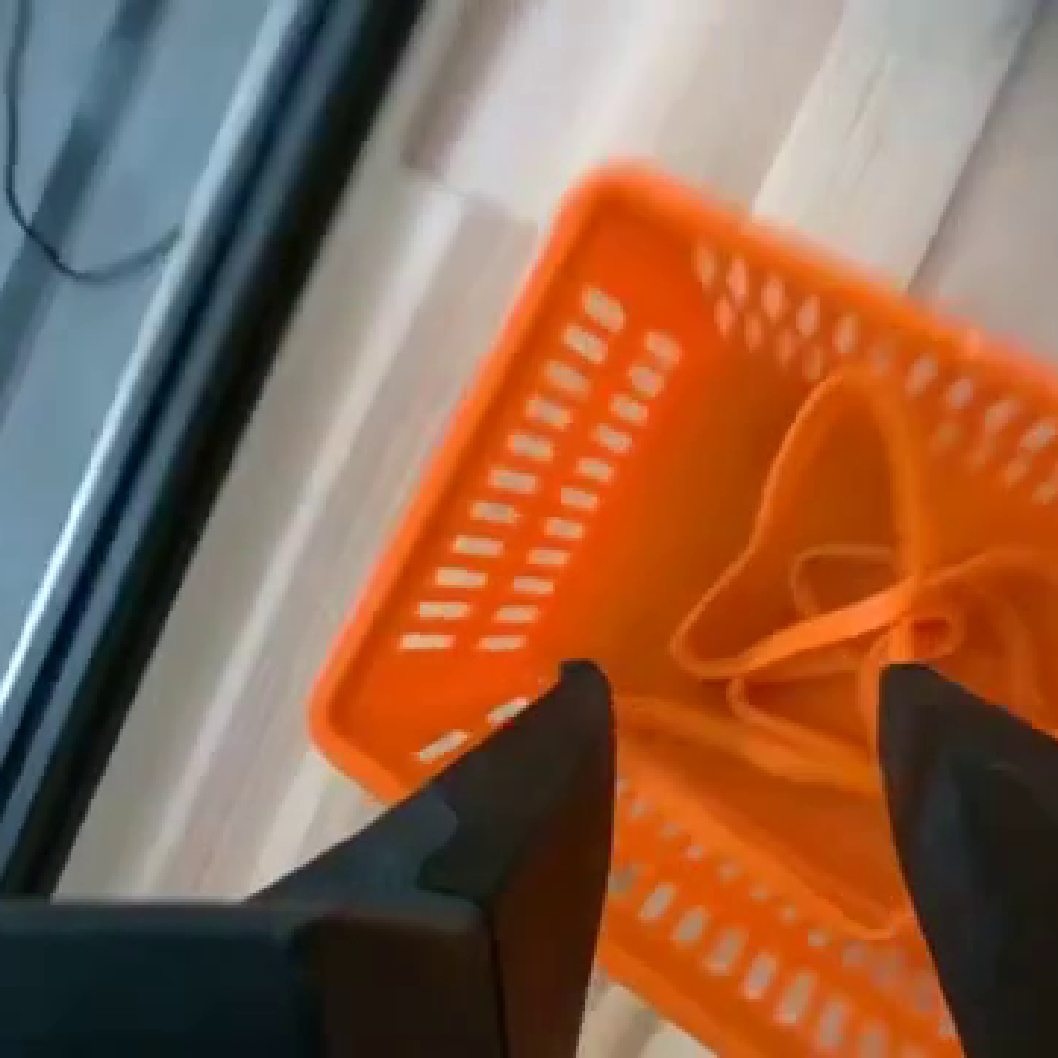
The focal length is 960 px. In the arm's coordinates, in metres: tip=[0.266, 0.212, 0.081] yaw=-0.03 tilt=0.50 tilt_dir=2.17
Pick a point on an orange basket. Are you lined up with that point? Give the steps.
Orange basket: at (891, 559)
Where the gripper would land: (846, 654)
Error right in the image ≈ 0.008 m
Error up in the image ≈ 0.019 m
Image right, in the arm's axes = (cos(yaw), sin(yaw)) = (cos(-0.03), sin(-0.03)) = (1.000, -0.030)
Image up, in the arm's axes = (-sin(yaw), cos(yaw)) = (0.030, 1.000)
Move = error right × image right + error up × image up = 0.008 × (1.000, -0.030) + 0.019 × (0.030, 1.000) = (0.009, 0.019) m
New position = tip + move = (0.266, 0.212) + (0.009, 0.019) = (0.275, 0.231) m
Distance to move = √(0.009² + 0.019²) = 0.021 m
Lined up (within 0.02 m)? 0.021 ≥ 0.02, so no
